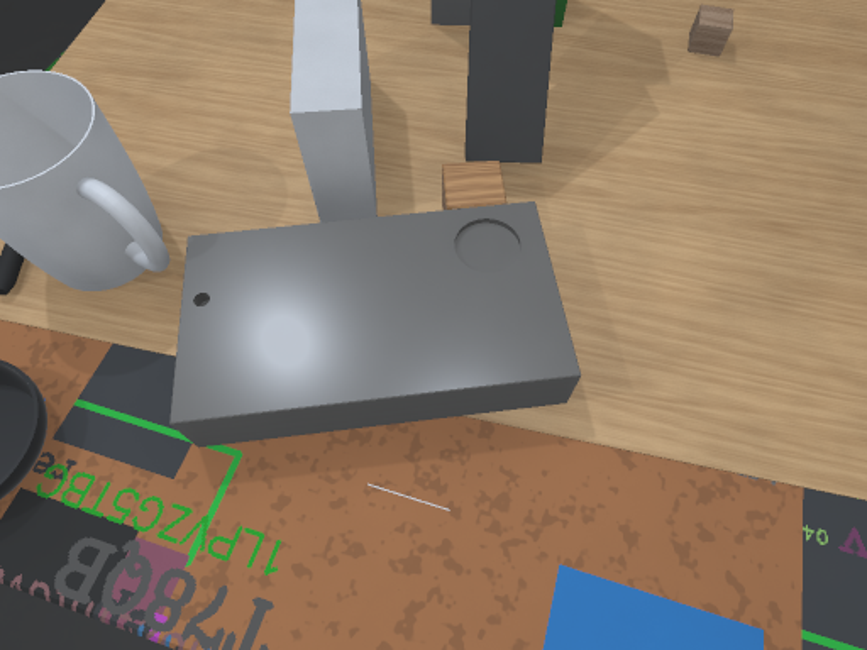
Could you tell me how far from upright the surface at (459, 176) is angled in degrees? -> 90
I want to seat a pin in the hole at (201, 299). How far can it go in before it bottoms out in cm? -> 0.7
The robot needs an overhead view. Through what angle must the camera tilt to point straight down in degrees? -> 29
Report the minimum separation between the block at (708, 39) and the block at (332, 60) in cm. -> 22.8
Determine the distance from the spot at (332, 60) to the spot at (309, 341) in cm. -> 14.2
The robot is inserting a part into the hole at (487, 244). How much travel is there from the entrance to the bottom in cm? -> 0.3
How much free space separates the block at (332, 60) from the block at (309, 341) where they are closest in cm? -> 2.6
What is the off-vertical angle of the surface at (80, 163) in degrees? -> 0
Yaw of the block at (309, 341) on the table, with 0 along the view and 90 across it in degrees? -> 84
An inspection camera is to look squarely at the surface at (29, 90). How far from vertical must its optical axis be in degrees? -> 90
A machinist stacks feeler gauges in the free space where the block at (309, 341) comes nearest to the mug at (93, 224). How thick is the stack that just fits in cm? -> 0.8
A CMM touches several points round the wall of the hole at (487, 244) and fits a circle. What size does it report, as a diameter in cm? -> 3.4
